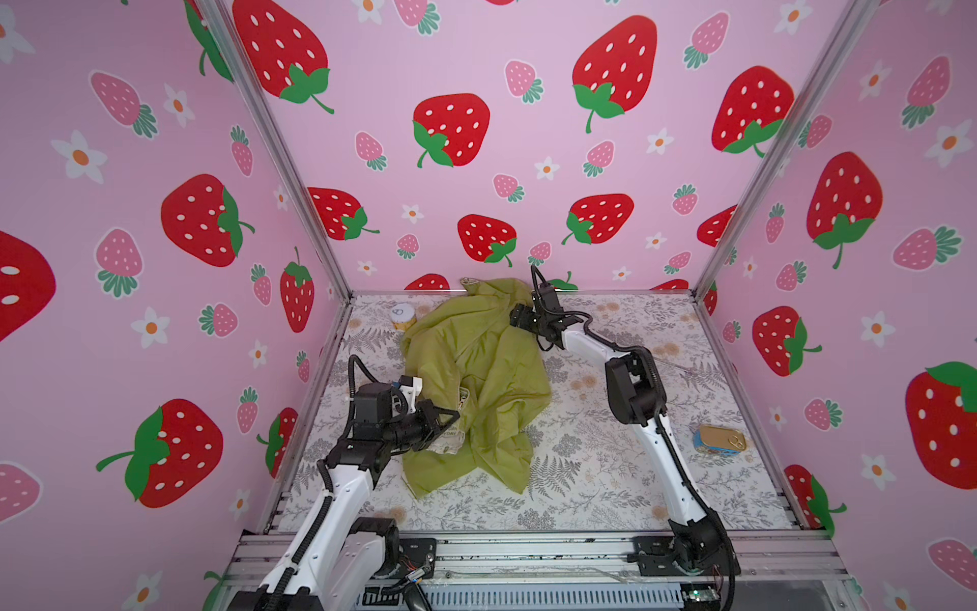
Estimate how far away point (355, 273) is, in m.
1.21
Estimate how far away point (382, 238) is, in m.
1.11
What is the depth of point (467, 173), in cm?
95.4
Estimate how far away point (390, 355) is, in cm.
108.9
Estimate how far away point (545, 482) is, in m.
0.86
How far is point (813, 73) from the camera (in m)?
0.78
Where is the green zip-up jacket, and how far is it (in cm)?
(474, 351), 105.2 cm
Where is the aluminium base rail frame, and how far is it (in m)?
(767, 556), 0.773 m
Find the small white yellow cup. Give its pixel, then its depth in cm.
(402, 315), 111.2 cm
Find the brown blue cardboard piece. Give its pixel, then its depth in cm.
(721, 441), 88.0 cm
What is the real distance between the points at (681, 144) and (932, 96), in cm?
41.5
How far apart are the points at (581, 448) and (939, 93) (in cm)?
88.2
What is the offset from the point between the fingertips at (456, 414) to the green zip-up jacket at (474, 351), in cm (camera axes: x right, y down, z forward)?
1.9, -12.2, 24.9
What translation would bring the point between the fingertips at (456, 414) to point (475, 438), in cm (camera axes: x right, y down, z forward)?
3.5, 7.3, 7.7
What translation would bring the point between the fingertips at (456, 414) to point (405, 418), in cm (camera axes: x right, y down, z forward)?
-8.6, -1.4, -9.3
